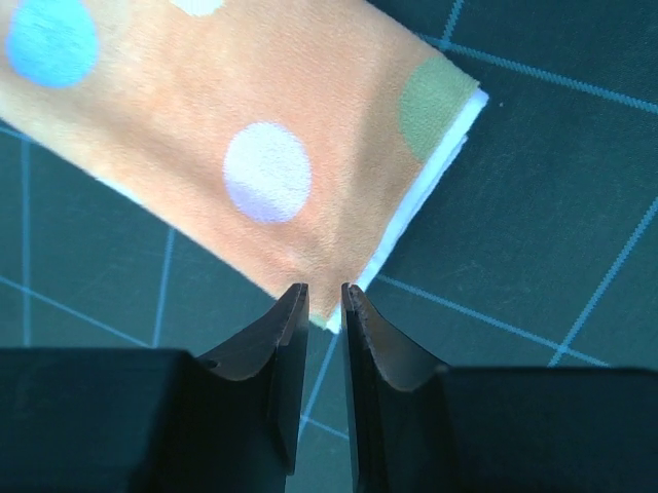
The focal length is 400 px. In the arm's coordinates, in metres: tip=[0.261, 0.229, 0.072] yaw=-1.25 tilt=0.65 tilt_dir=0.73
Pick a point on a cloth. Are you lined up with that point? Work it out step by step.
Cloth: at (286, 128)
Going straight down, the gripper lands at: (349, 261)
Gap right in the image ~ -0.030 m
Gap up in the image ~ 0.059 m
Image right, in the arm's axes = (cos(yaw), sin(yaw)) = (cos(-1.25), sin(-1.25)) = (0.315, -0.949)
Image up, in the arm's axes = (-sin(yaw), cos(yaw)) = (0.949, 0.315)
Move = gap right * image right + gap up * image up = -0.030 * (0.315, -0.949) + 0.059 * (0.949, 0.315) = (0.047, 0.047) m
Goal = tip + move = (0.261, 0.229) + (0.047, 0.047) = (0.308, 0.276) m
Distance to move = sqrt(0.047**2 + 0.047**2) = 0.066 m
Lined up (within 0.02 m)? 0.066 >= 0.02, so no
